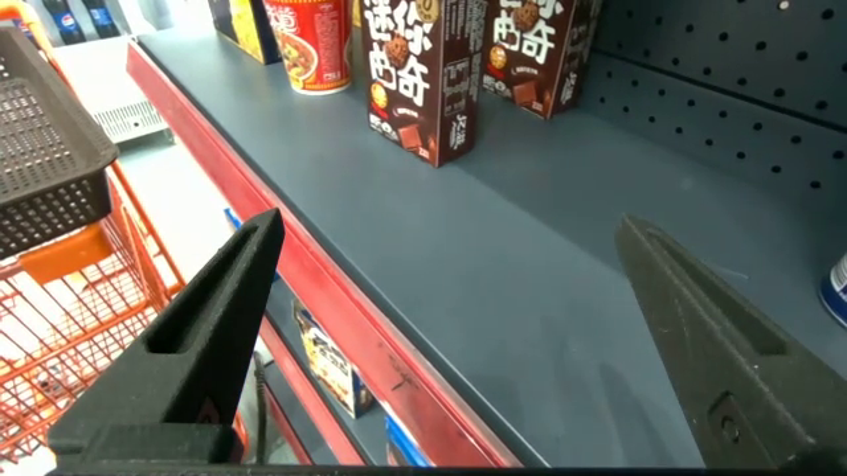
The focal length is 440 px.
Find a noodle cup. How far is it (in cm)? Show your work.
Pixel: (310, 21)
Edges: (279, 47), (350, 47)
Apparent size = 350 − 279 = 71 px
True size ≈ 6.5 cm
Depth = focal length × true size ÷ apparent size = 440 × 6.5 ÷ 71 = 40.3 cm
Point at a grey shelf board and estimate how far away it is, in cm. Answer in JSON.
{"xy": [471, 243], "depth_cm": 28.7}
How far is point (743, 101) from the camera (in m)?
0.319
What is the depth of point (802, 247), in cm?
28.5
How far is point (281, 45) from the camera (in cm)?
41.4
